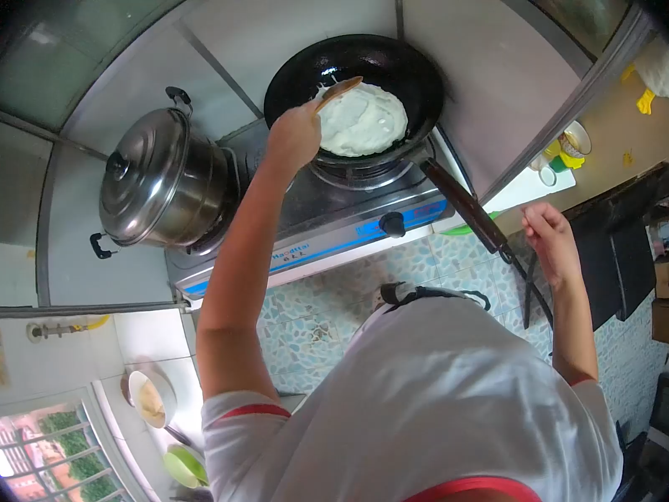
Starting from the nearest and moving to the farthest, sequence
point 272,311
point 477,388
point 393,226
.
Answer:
point 477,388
point 393,226
point 272,311

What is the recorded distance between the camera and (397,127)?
44.4 centimetres

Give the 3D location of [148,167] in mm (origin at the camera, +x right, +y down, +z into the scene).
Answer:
(-298, -138, 324)

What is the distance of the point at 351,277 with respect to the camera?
1.332 m

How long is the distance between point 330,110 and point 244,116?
30.0cm

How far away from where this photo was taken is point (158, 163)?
1.067 ft

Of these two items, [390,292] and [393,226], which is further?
[393,226]

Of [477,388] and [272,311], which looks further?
[272,311]

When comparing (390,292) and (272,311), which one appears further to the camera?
(272,311)

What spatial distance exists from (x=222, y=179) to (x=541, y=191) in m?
0.768

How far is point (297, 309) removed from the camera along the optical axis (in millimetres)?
1383

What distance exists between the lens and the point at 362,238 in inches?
20.85

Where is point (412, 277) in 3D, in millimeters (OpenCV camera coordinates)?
(399, 133, 1282)

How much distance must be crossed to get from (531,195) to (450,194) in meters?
0.393

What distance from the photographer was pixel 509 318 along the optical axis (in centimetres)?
111.6

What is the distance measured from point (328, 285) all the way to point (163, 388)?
0.952 m

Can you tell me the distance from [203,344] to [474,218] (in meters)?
0.366

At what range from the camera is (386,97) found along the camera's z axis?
454mm

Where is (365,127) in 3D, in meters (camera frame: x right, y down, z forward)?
(0.060, -0.240, 0.462)

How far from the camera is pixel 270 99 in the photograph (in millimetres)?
412

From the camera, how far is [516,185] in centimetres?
52.3

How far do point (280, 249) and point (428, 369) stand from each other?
404mm

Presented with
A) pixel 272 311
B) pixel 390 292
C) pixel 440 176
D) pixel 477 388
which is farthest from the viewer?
pixel 272 311
